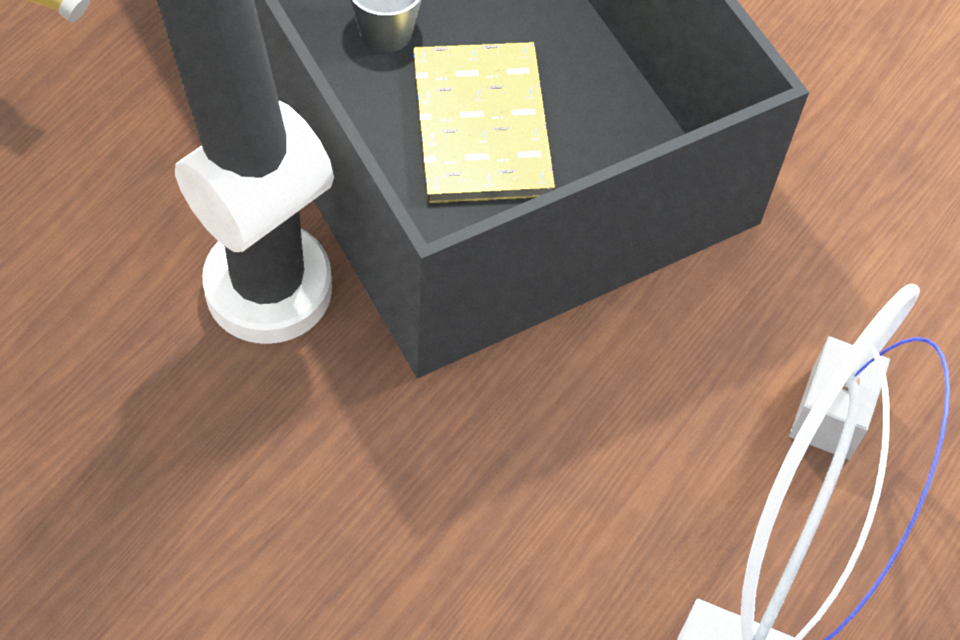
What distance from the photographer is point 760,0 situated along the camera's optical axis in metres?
1.795

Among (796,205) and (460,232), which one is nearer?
(460,232)

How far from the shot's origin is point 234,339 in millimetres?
1545

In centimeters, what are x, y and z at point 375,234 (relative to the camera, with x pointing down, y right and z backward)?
(-7.8, -9.6, -145.3)

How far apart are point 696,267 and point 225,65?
1.886 ft

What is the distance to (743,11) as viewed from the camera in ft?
4.912

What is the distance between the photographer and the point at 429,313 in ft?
4.705

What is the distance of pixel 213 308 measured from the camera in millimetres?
1530

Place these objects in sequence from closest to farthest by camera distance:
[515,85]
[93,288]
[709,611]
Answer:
[709,611]
[93,288]
[515,85]

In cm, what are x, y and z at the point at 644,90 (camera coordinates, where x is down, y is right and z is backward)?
(-24.9, 17.8, -171.9)

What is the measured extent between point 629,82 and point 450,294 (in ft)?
1.394

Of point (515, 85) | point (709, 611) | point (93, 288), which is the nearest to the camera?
point (709, 611)

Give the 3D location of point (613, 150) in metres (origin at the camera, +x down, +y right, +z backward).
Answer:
(-0.179, 0.141, -1.677)

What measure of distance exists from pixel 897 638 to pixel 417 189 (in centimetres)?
64.5

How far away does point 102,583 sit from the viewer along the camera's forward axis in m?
1.416

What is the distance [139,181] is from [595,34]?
52.3cm

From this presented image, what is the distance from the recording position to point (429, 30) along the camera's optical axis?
1745 millimetres

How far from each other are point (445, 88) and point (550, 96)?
115mm

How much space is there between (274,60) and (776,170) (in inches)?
19.74

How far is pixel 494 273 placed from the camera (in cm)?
143.4

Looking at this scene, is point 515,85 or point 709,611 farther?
point 515,85

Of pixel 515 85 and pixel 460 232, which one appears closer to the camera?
pixel 460 232

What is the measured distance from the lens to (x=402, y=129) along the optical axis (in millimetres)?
1677
